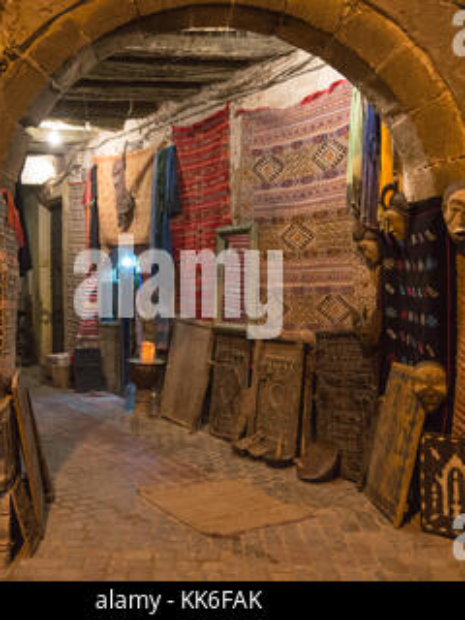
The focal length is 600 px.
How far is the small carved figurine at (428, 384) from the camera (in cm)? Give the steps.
Edges: (426, 361), (429, 413)
Actual size: about 34.0 cm
Size in the image = sqrt((429 - 426)^2 + (413 - 361)^2) = 52 px
Depth = focal length * actual size / size in the image = 600 * 34.0 / 52 = 392.3 cm
